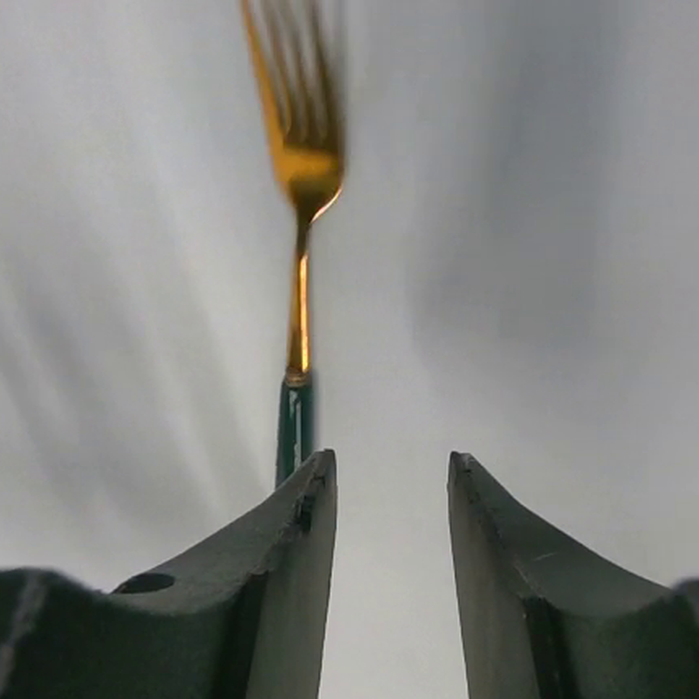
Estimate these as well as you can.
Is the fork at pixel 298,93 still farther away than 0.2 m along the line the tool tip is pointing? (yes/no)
No
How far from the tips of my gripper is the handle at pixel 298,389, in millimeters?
85 mm
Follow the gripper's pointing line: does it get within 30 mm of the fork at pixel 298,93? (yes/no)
No
